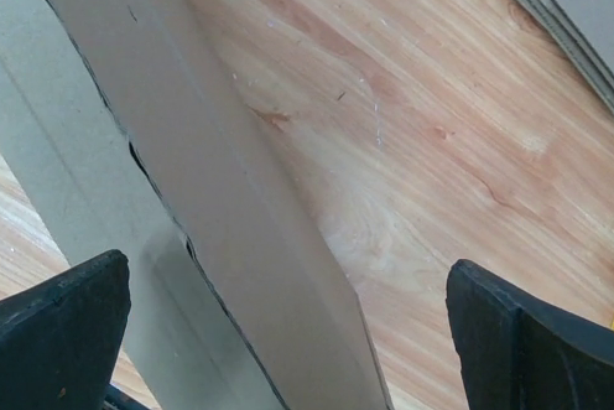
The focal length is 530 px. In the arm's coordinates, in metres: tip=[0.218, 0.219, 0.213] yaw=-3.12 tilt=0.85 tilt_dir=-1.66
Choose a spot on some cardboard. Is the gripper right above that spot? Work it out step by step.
Cardboard: pixel (45, 0)
Where the gripper would land: (267, 219)
Gap right in the image ≈ -0.065 m
Gap up in the image ≈ 0.074 m
Image right, in the arm's axes = (cos(yaw), sin(yaw)) = (cos(-3.12), sin(-3.12)) = (-1.000, -0.022)
Image up, in the arm's axes = (-sin(yaw), cos(yaw)) = (0.022, -1.000)
Move = gap right * image right + gap up * image up = -0.065 * (-1.000, -0.022) + 0.074 * (0.022, -1.000) = (0.067, -0.073) m
New position = tip + move = (0.218, 0.219) + (0.067, -0.073) = (0.285, 0.146) m
Distance to move = sqrt(0.067^2 + (-0.073)^2) = 0.099 m
Lined up (within 0.02 m)? 0.099 >= 0.02, so no
